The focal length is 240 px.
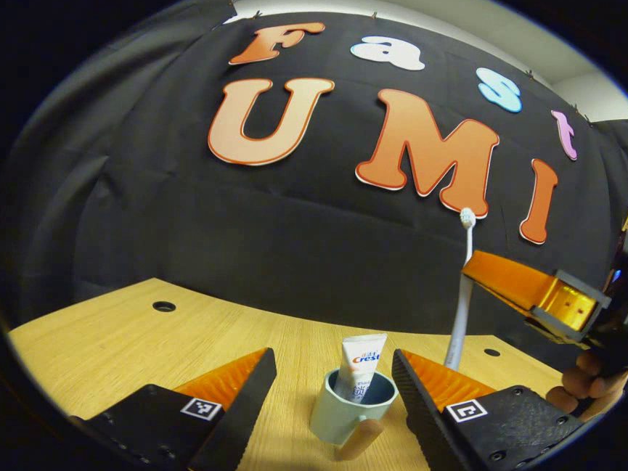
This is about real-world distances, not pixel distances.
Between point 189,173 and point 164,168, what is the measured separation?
0.315 ft

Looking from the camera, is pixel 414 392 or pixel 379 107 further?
pixel 379 107

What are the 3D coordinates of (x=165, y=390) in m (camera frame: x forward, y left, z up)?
(0.061, 0.066, -0.072)

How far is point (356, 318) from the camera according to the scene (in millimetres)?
577

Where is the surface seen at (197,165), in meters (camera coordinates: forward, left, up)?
(0.524, 0.304, 0.210)

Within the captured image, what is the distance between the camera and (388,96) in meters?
0.472

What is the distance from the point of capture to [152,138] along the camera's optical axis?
0.511 metres

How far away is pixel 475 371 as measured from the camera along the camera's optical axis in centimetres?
34.1

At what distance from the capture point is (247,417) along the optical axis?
0.242 ft

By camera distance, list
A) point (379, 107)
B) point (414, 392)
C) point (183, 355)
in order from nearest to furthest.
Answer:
point (414, 392) → point (183, 355) → point (379, 107)

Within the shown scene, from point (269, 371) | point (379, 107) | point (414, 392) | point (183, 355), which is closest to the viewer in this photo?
point (414, 392)

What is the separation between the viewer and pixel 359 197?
1.706 ft

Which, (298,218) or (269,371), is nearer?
(269,371)

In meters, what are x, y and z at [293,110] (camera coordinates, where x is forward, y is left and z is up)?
(0.495, 0.055, 0.350)

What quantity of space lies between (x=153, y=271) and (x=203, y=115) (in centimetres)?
53.0

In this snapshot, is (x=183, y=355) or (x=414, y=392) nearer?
(x=414, y=392)

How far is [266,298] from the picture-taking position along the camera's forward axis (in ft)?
1.890

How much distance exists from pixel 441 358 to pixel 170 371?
56.0 cm

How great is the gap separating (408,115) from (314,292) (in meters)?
0.569

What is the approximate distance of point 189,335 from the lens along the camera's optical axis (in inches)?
13.96

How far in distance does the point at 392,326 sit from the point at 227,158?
670 millimetres

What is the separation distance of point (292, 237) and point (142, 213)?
18.34 inches

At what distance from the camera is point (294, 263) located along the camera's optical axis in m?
0.555
